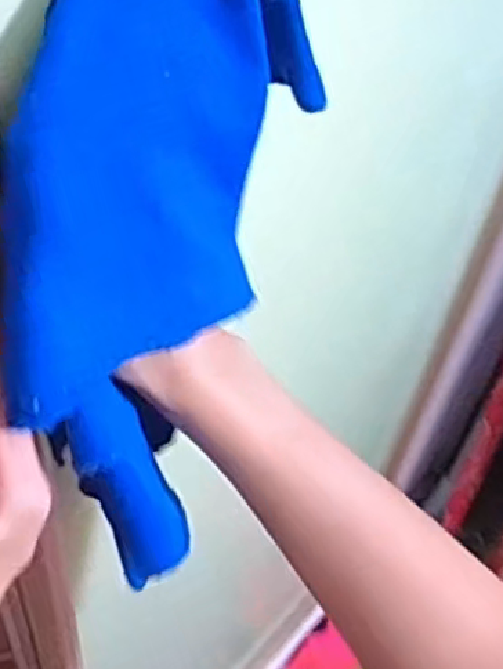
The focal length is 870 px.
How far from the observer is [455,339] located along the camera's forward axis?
107.5 cm

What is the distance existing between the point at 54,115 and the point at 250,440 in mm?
158

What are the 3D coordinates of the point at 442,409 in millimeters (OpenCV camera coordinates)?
(255, 102, 1173)

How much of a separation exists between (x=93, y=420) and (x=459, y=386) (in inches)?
35.40

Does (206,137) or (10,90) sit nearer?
(10,90)

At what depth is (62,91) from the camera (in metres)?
0.281

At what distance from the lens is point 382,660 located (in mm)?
389

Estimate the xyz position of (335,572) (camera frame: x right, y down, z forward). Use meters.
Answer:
(0.037, 0.106, 0.384)

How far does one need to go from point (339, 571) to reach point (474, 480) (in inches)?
38.14

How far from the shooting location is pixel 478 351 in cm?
112.2

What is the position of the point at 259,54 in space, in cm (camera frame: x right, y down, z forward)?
(0.2, -9.6, 30.7)

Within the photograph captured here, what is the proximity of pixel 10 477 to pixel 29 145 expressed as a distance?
125 mm

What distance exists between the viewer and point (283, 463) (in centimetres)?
37.2

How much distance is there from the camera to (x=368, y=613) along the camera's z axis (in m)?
0.384

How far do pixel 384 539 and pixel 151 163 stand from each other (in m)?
0.189

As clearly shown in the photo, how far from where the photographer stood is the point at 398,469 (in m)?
1.253

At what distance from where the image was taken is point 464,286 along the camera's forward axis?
101.2 centimetres

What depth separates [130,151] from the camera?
0.296 m

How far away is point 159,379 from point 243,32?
0.137 meters

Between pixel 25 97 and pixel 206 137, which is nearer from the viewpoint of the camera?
pixel 25 97
